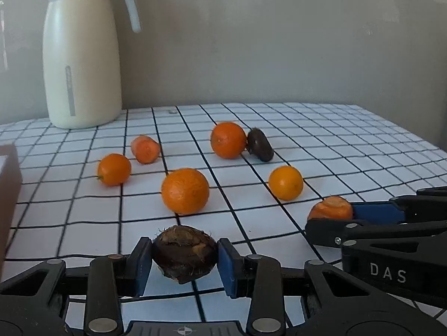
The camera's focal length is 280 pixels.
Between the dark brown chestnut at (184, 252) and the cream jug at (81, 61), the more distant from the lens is the cream jug.
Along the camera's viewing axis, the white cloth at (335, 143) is 0.385 m out.
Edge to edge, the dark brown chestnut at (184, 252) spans 0.031 m.
